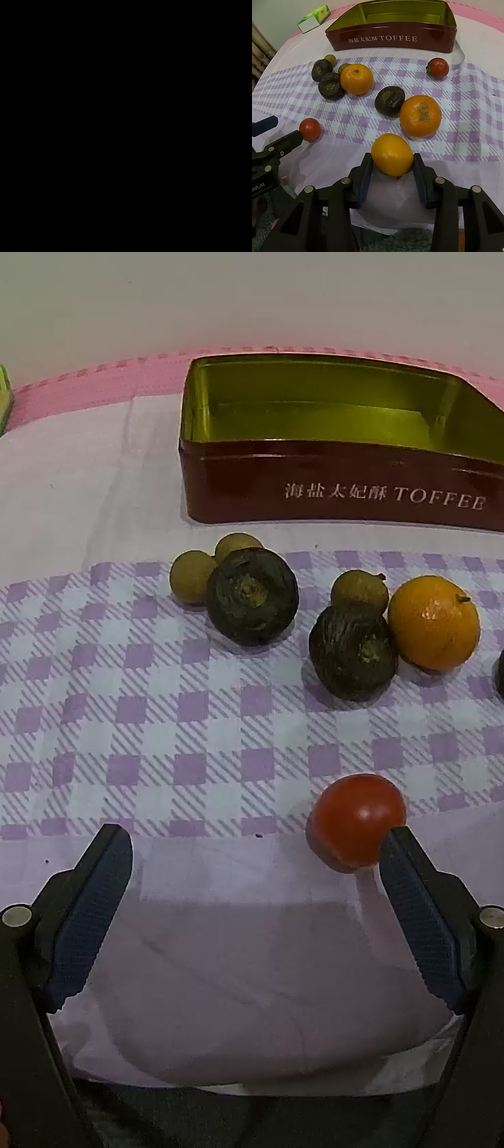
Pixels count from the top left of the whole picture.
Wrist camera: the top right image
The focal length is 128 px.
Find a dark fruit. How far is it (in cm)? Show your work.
Pixel: (389, 103)
Opposite edges: (383, 115), (395, 86)
Size in pixels = √((395 - 383)² + (115 - 86)²) = 31 px
Real size ≈ 3.4 cm
Distance from the camera = focal length × real size / size in pixels = 128 × 3.4 / 31 = 14.0 cm
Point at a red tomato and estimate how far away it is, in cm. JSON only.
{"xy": [310, 129], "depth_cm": 13.4}
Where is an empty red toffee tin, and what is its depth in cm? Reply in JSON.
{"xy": [392, 39], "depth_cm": 17.3}
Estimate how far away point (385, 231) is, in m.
0.097
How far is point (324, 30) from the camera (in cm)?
28.4
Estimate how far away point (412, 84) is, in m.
0.158
